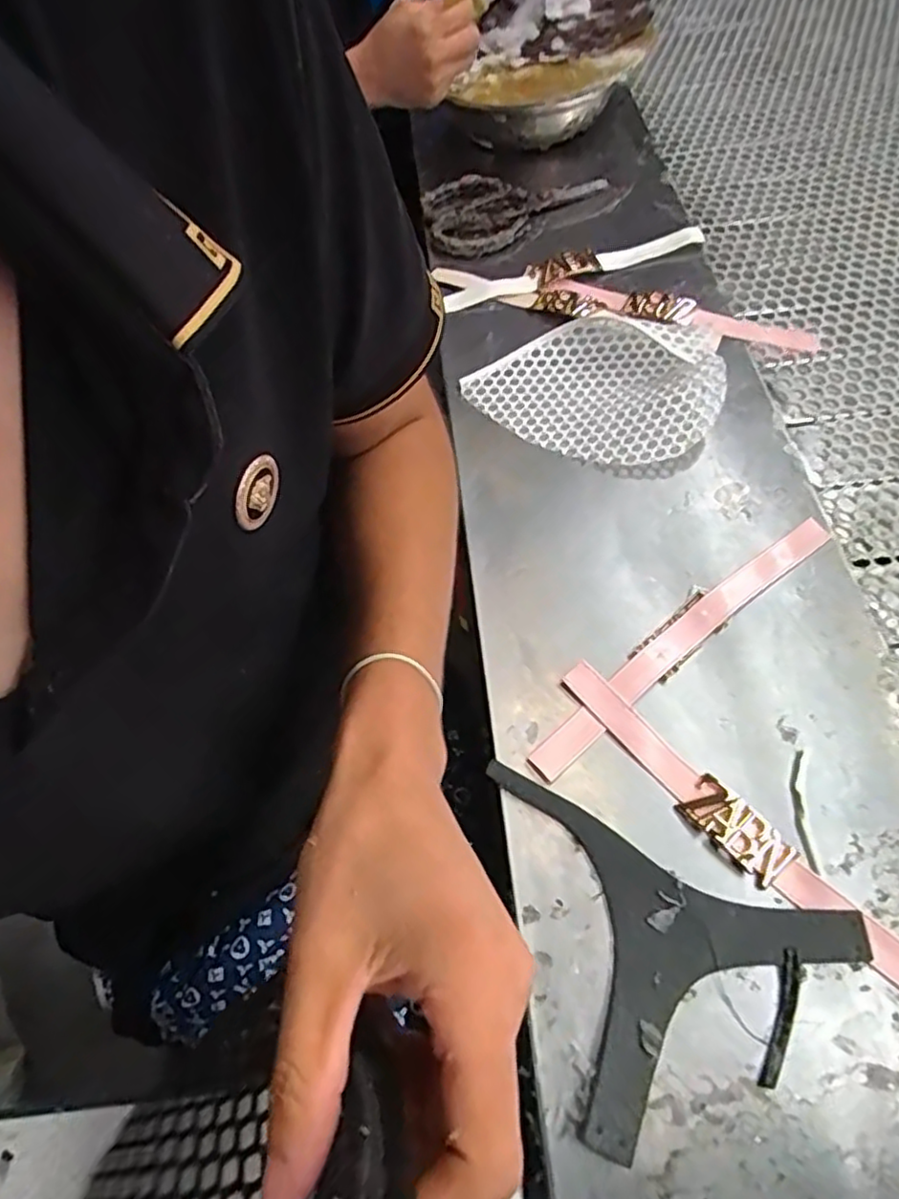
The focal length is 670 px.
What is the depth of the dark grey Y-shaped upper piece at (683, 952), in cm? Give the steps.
Edge pixels: (490, 777), (867, 937)
Real span ≈ 21.0 cm
Apparent span = sqrt((867 - 490)^2 + (937 - 777)^2) = 410 px
Distance = focal length * real span / apparent span = 670 * 21.0 / 410 = 34.3 cm
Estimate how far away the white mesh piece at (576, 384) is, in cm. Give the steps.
Edge pixels: (462, 379), (719, 415)
Real span ≈ 20.3 cm
Apparent span = sqrt((719 - 462)^2 + (415 - 379)^2) = 260 px
Distance = focal length * real span / apparent span = 670 * 20.3 / 260 = 52.3 cm
